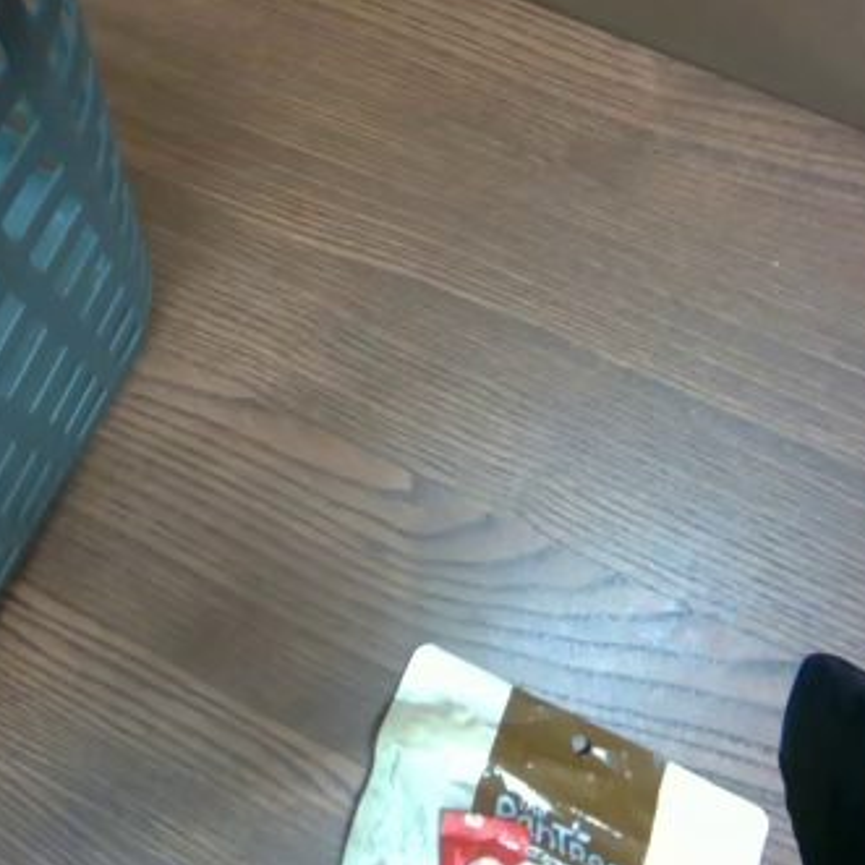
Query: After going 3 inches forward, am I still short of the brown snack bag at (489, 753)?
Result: yes
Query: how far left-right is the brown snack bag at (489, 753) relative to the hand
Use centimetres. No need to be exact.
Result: right 7 centimetres
